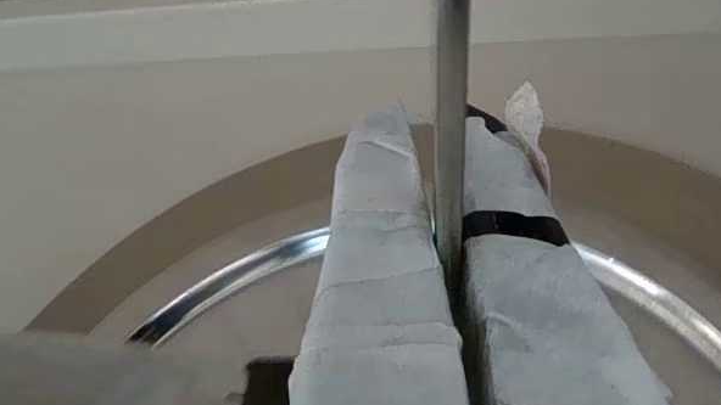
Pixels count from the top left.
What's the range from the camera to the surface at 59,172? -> 31.8cm
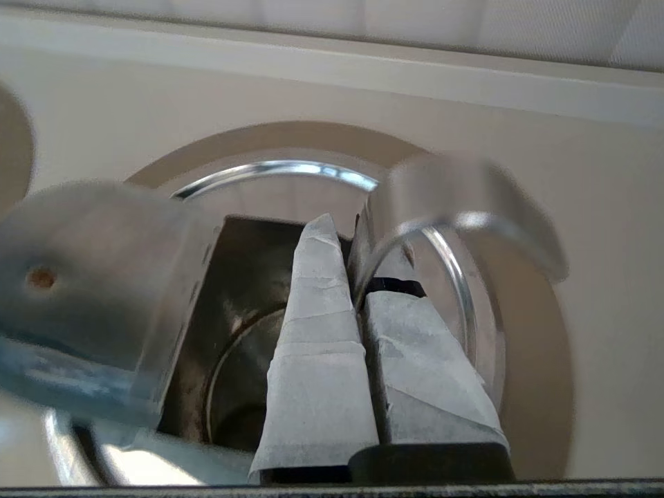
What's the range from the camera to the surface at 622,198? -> 27.3cm
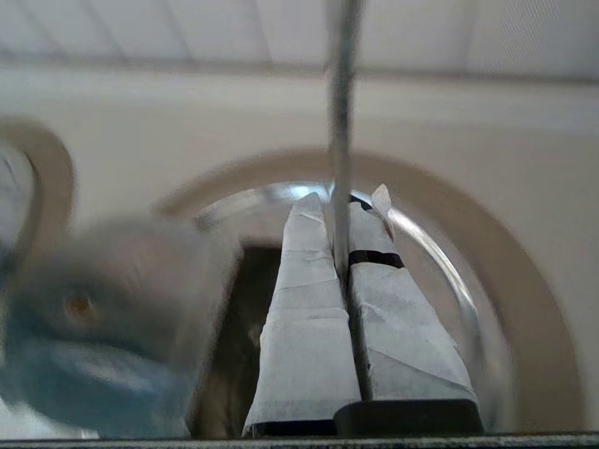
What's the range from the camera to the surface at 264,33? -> 31.4cm
